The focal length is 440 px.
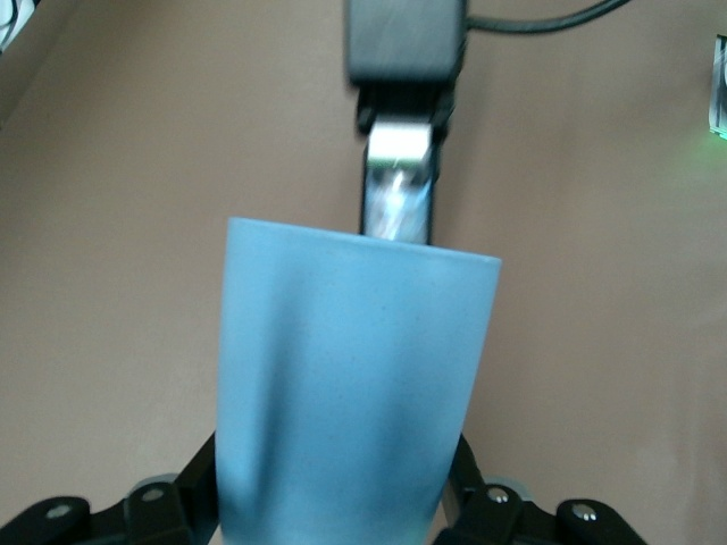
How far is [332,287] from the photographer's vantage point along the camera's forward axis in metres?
0.10

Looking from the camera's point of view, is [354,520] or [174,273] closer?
[354,520]

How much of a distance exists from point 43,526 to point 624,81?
31.09 inches

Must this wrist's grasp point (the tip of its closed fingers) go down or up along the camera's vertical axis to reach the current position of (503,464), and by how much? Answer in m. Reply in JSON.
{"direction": "down", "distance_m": 0.144}

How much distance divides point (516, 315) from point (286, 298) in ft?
1.53

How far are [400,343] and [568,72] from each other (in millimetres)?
673

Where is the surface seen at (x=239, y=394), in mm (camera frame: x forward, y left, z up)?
(120, 35, -32)

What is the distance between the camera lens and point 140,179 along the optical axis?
49.8cm

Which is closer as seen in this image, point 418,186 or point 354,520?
point 354,520

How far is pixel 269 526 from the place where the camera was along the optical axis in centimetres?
12.0

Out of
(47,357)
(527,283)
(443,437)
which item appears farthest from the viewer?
(527,283)

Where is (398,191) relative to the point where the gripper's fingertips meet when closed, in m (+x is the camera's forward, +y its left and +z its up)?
(0.081, -0.028, 0.110)

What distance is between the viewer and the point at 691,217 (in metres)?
0.60

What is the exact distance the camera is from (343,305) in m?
0.11

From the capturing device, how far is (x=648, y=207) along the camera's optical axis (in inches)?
23.38

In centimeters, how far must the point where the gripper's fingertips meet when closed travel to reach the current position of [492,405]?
37.4

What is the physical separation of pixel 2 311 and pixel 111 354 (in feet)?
0.38

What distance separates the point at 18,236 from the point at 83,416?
0.20 m

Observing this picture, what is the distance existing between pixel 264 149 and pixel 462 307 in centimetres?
47.2

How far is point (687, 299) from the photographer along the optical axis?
56.6 centimetres

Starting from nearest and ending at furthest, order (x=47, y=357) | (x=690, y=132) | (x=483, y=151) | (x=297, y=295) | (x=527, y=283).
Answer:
(x=297, y=295), (x=47, y=357), (x=527, y=283), (x=483, y=151), (x=690, y=132)

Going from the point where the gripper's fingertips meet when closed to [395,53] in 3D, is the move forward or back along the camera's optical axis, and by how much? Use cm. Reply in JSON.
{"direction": "forward", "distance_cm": 5.2}

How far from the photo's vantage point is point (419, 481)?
12.5 centimetres

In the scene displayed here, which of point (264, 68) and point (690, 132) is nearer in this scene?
point (264, 68)

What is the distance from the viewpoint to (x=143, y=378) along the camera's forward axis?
0.45 m

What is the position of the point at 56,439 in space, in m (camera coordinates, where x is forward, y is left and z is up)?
(0.424, 0.302, -0.158)

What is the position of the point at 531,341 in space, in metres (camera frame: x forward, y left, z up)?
(0.521, -0.195, -0.076)
